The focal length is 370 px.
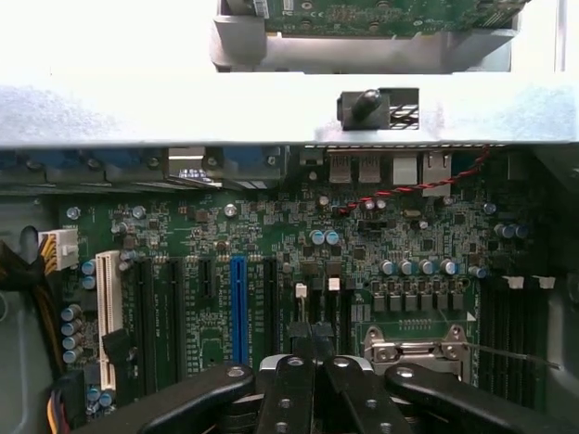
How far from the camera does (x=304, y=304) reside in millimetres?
238

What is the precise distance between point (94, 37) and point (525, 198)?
308 millimetres

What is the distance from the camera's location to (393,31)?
22.4 cm

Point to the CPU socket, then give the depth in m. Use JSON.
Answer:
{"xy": [415, 351], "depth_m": 0.240}

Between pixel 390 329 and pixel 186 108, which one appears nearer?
pixel 186 108

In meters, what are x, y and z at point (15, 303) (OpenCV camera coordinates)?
(-0.150, 0.047, 0.197)

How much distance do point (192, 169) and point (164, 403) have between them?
3.09 inches

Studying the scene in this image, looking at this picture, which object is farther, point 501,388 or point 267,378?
point 501,388

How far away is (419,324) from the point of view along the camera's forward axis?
244mm

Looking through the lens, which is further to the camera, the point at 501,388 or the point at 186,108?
the point at 501,388

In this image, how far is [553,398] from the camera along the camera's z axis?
9.60 inches

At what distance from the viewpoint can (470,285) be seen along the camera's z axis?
24.5 cm

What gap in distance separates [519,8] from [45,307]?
32.3 cm

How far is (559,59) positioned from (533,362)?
0.682 feet

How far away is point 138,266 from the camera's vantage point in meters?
0.227

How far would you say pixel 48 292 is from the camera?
0.714ft

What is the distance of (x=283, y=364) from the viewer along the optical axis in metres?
0.104

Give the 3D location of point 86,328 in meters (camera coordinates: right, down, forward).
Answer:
(-0.133, 0.074, 0.237)
